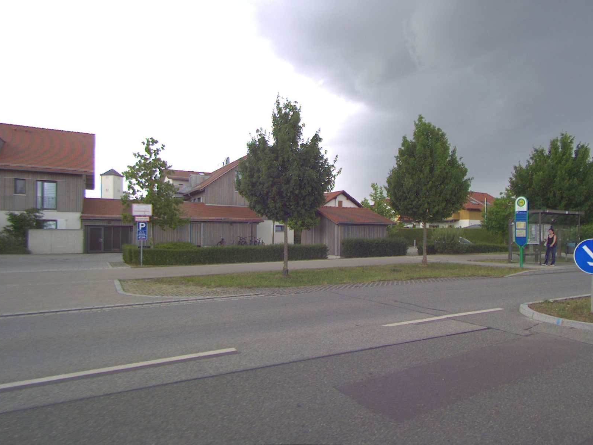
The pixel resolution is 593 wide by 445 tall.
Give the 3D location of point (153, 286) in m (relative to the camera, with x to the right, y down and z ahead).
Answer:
(-3.96, 1.71, 10.15)

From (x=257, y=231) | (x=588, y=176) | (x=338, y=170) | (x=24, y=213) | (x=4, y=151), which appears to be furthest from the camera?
(x=257, y=231)

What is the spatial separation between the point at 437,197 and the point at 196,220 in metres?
23.4

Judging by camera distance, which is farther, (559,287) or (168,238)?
(168,238)

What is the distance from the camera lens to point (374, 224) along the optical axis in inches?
997

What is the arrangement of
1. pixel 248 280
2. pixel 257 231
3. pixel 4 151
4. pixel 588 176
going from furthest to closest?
1. pixel 257 231
2. pixel 4 151
3. pixel 588 176
4. pixel 248 280

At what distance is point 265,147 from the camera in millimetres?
12720

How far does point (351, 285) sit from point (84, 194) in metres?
31.5

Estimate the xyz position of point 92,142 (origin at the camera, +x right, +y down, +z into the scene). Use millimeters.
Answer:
(-18062, -6787, 32483)

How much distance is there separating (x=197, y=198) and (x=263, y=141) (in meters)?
27.1

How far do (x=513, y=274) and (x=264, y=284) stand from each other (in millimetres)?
8845

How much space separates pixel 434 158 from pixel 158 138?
12993mm

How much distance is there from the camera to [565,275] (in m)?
12.6

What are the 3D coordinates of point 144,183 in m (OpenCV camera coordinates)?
(-7.52, -1.88, 18.15)

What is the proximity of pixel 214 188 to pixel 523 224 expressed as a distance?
2955cm

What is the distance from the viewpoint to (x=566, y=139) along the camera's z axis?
22043 mm

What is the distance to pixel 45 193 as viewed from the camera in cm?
2831

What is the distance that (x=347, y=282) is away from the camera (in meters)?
10.8

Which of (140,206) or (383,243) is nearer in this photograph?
(140,206)

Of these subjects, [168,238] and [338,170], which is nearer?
[338,170]

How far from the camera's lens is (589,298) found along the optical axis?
739cm

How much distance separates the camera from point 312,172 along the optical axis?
12425 millimetres

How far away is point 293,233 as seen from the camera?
4731 centimetres
